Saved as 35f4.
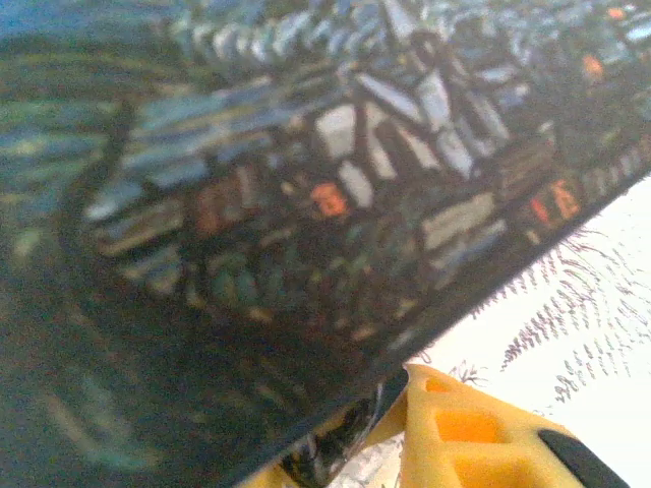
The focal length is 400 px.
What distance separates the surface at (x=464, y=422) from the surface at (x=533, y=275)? 76 mm.
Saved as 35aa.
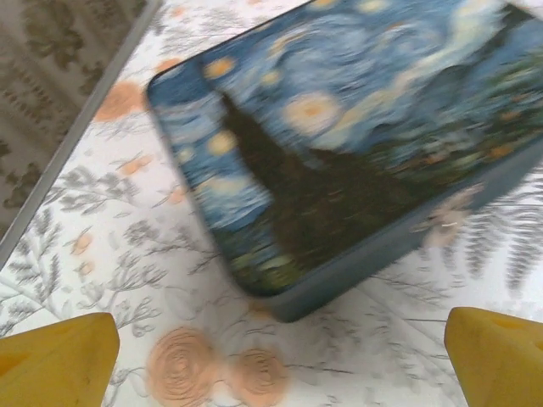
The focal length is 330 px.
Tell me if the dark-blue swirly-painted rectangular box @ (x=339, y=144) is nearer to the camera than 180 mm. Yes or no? Yes.
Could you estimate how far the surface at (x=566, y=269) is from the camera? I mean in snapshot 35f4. 135 mm.
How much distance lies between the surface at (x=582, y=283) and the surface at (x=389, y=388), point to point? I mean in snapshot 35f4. 94 mm.
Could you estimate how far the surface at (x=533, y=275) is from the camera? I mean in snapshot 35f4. 129 mm.
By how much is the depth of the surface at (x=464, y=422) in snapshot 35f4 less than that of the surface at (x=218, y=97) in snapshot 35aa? 81 mm.
